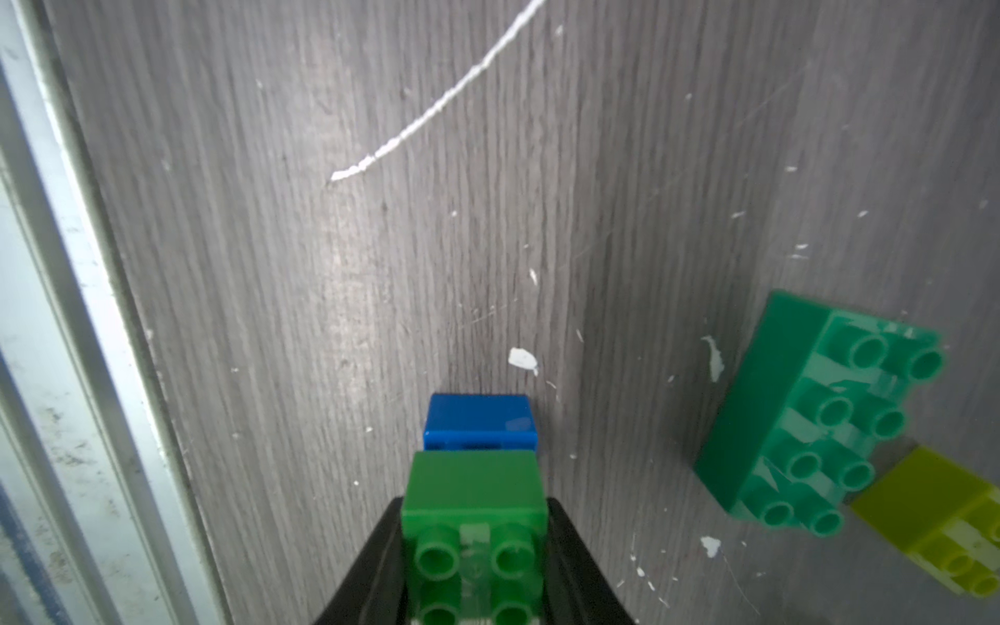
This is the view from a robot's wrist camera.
> Please estimate how far the green brick at pixel (831, 367) lies from the blue brick at pixel (470, 422).
A) 9.6 centimeters
B) 4.7 centimeters
A
> Okay, and how long is the green brick at pixel (831, 367)?
A) 3.2 centimeters
B) 6.1 centimeters
B
